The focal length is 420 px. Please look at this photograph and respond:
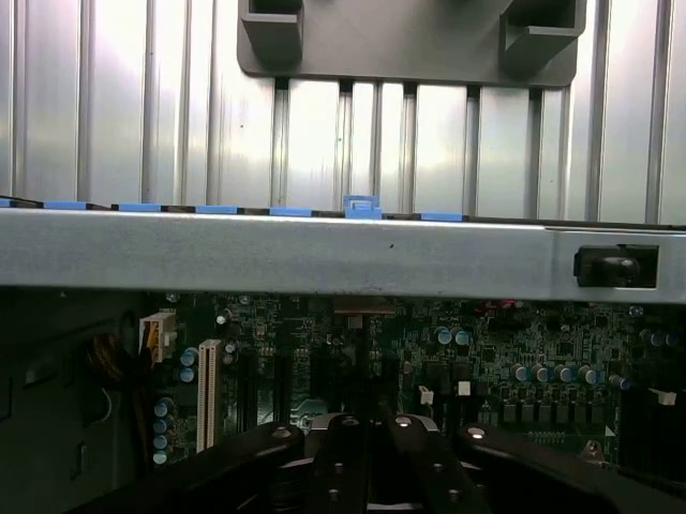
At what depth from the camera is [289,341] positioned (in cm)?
24.5

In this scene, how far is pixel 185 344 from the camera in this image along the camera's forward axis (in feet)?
0.798

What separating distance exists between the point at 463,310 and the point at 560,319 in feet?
0.190

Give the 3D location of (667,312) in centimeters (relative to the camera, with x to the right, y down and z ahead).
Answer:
(19.4, 3.0, 24.9)

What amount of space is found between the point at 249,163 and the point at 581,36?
227 millimetres

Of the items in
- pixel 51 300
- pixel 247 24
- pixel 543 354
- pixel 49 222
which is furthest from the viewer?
pixel 543 354

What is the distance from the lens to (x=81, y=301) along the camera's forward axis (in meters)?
0.183

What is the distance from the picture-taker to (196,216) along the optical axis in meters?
0.092

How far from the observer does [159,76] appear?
0.855ft

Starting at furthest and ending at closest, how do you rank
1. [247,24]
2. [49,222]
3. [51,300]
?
1. [247,24]
2. [51,300]
3. [49,222]

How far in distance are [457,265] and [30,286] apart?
9.4 centimetres

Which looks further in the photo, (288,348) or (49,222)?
(288,348)

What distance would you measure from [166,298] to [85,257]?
0.522ft

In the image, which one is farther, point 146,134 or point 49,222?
point 146,134

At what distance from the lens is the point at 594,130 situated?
0.268m

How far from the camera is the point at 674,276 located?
0.096m

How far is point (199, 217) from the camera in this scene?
92 mm

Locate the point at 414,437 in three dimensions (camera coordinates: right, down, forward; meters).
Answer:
(0.018, 0.043, 0.103)

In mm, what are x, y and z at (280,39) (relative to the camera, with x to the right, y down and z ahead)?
(-34, -124, 233)

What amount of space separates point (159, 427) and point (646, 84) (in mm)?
366

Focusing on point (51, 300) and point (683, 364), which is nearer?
point (51, 300)

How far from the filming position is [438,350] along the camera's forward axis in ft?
0.808

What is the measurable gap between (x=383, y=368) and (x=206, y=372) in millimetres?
100
